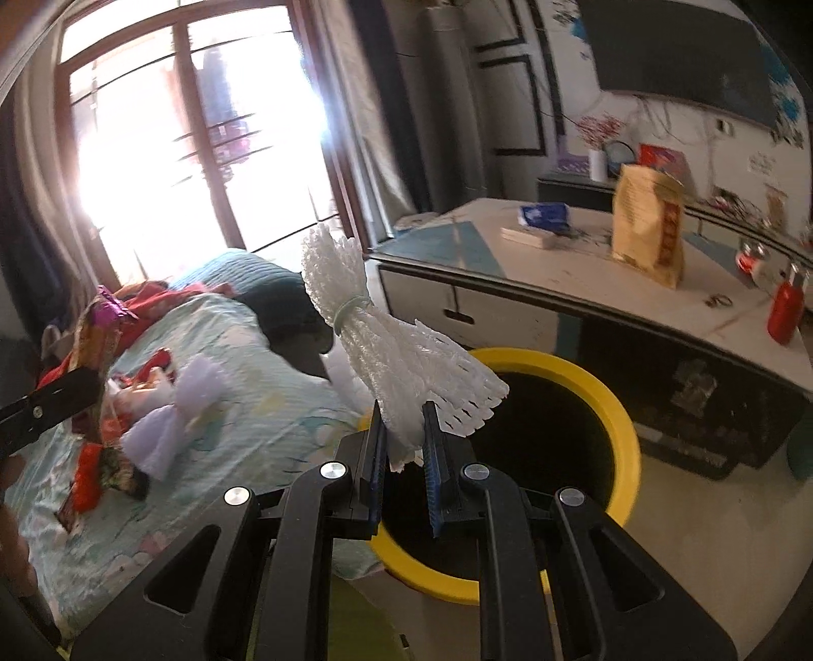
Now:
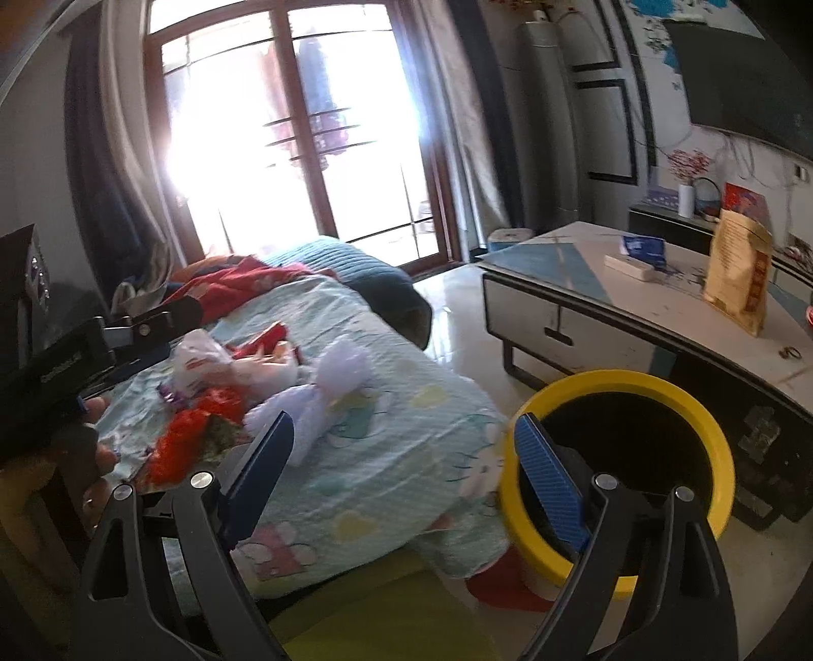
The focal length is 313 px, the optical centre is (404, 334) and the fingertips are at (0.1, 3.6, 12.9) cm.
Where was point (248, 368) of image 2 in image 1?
[127, 397]
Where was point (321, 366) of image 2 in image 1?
[179, 387]
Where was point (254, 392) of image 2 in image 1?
[134, 418]
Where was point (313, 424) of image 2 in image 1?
[169, 442]
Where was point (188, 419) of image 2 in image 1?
[89, 451]
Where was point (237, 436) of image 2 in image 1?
[120, 459]
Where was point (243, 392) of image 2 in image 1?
[128, 418]
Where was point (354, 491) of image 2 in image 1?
[202, 499]
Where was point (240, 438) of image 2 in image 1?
[123, 460]
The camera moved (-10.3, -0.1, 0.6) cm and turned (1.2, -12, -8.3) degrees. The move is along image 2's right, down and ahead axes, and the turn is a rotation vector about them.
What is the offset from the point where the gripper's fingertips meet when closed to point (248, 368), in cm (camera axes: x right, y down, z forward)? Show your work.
In image 1: (127, 397)
Lens distortion: too large to triangulate
Estimated depth ≈ 30.2 cm
Right of the camera ≈ -16.6 cm
Down from the camera ≈ 3.6 cm
From the fingertips = (right, down, depth) - fingertips = (-16.6, 3.6, 30.2) - (0.1, 3.6, 12.9) = (-16.7, 0.0, 17.3) cm
Between the fingers? no
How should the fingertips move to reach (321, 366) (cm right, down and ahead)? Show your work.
In image 1: (179, 387)
Lens distortion: too large to triangulate
Estimated depth ≈ 30.1 cm
Right of the camera ≈ -8.2 cm
Down from the camera ≈ 3.2 cm
From the fingertips = (right, down, depth) - fingertips = (-8.2, 3.2, 30.1) - (0.1, 3.6, 12.9) = (-8.3, -0.4, 17.2) cm
Between the fingers? no
